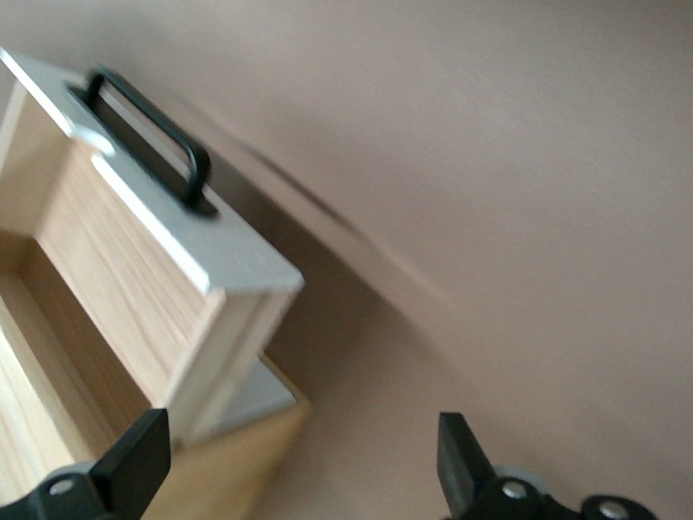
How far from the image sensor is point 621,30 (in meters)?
0.286

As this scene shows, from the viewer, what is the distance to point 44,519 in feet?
0.310

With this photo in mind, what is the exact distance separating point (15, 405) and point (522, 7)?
1.504 ft

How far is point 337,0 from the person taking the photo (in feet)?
1.343

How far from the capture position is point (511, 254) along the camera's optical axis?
1.071 ft

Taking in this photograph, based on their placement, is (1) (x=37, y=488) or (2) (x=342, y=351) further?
(2) (x=342, y=351)

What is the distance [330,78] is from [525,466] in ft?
1.158

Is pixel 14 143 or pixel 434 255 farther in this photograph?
pixel 14 143

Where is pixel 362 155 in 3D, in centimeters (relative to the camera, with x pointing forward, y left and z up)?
(39.5, -1.4, 9.0)

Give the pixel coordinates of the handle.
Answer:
(151, 142)

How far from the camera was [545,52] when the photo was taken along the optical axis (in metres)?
0.311

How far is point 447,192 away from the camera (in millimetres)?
352

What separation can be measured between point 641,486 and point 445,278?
0.586 feet

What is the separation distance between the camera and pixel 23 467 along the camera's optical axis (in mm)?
321

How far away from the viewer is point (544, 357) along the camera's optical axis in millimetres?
315

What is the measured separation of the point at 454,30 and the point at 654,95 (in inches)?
5.77

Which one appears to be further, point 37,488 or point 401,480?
point 401,480

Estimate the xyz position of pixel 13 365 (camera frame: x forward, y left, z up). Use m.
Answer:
(0.324, 0.241, -0.077)
